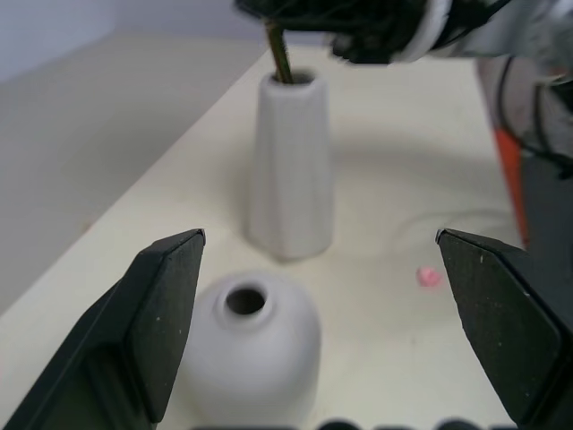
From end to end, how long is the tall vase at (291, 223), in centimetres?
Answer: 14.0 cm.
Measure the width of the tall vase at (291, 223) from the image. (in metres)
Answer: 0.057 m.
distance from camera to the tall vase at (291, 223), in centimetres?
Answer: 26.8 cm.
